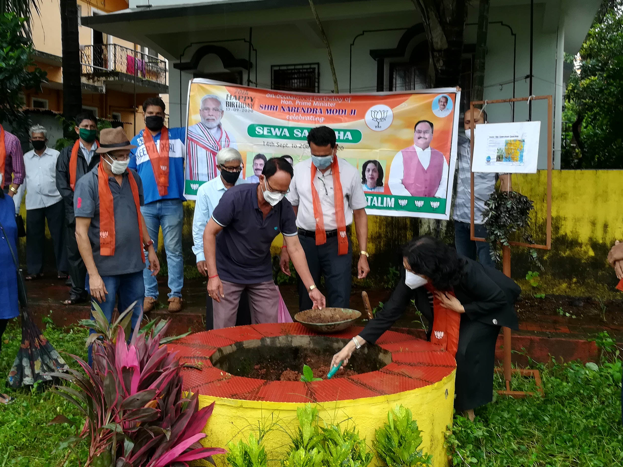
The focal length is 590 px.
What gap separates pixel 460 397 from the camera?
3561 millimetres

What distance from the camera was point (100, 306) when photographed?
4.29 meters

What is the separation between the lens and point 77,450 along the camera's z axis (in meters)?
2.57

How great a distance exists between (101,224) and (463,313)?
8.35 feet

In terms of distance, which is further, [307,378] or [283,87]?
[283,87]

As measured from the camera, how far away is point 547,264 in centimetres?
653

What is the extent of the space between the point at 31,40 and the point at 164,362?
7.44 metres

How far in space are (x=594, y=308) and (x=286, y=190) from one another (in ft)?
12.7

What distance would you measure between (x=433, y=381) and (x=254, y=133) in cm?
373

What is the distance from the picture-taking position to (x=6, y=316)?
13.1 ft

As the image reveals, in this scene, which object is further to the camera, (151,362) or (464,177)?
(464,177)

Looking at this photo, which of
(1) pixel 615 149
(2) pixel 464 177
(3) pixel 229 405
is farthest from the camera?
(1) pixel 615 149

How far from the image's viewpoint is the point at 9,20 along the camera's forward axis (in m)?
7.13

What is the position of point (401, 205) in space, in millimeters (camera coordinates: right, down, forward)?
(871, -268, 5787)

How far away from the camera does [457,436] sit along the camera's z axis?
10.8 ft

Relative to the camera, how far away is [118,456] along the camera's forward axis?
2.53 meters

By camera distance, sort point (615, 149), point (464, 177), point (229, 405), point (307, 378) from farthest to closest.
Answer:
point (615, 149) > point (464, 177) > point (307, 378) > point (229, 405)

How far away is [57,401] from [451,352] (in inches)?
107

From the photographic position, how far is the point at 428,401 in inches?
114

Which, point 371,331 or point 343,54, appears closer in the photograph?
point 371,331

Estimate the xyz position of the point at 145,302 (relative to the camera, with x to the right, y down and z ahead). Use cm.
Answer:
(-159, 66, 564)

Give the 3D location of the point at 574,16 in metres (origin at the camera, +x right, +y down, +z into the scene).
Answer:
(4.01, -3.32, 9.14)

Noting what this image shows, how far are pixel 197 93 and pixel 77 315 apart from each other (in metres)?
2.53
